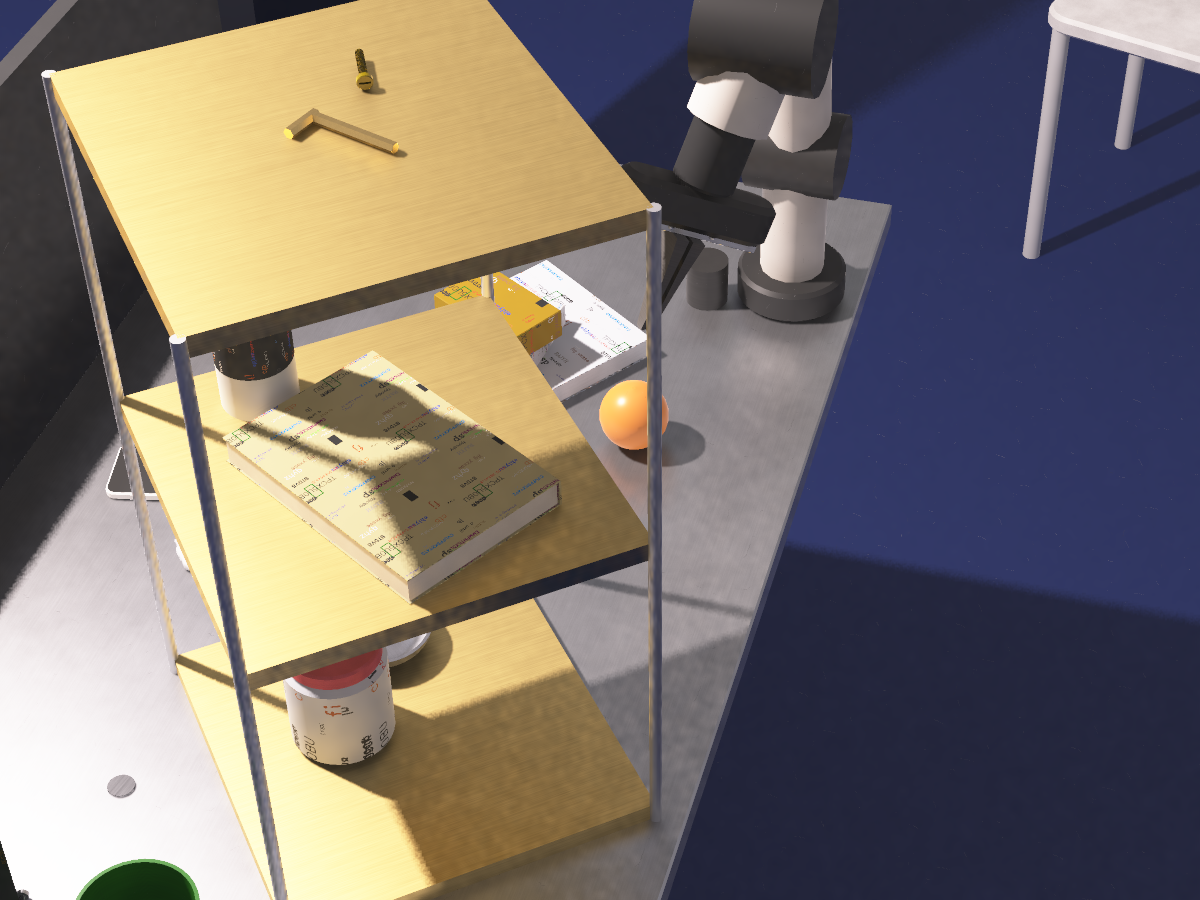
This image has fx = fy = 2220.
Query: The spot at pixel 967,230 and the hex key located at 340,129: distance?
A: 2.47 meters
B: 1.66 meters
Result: A
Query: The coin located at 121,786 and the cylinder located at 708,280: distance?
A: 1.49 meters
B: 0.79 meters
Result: B
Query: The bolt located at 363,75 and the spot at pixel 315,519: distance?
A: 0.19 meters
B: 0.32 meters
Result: B
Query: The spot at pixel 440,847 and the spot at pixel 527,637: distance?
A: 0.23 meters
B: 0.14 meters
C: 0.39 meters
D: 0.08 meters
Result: A
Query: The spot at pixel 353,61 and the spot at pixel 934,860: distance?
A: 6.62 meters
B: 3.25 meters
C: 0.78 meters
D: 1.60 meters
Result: D
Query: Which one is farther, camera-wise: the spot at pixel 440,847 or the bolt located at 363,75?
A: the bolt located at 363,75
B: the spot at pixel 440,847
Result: B
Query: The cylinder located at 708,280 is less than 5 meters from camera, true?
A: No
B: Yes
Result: B
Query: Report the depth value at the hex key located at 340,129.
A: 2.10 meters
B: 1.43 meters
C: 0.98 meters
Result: B
